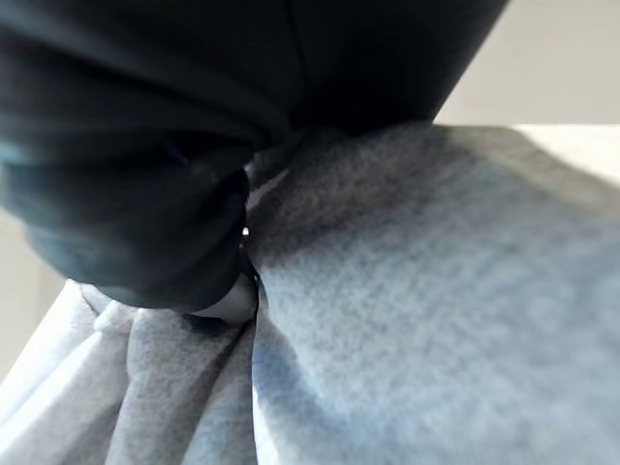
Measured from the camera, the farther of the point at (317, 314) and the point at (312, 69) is the point at (317, 314).
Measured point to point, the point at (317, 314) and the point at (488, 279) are 4.6 cm apart.
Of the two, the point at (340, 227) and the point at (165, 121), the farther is the point at (340, 227).
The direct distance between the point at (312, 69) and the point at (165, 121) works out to 3.6 cm.
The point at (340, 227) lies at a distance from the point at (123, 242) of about 6.0 cm.
